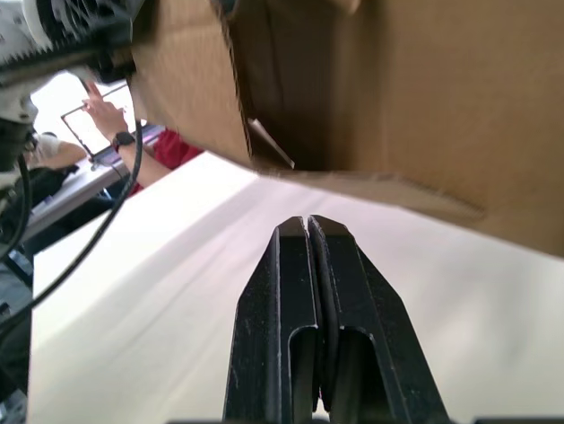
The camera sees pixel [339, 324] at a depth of 60 mm.
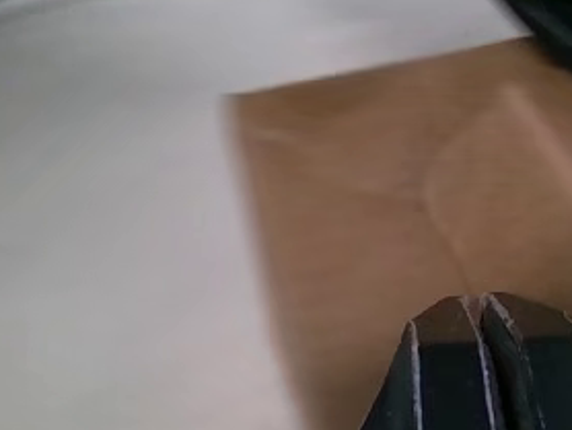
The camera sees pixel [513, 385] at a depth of 71 mm.
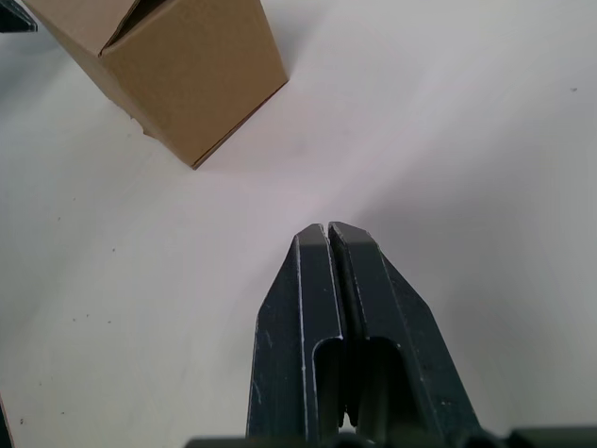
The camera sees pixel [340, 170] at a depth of 150 mm.
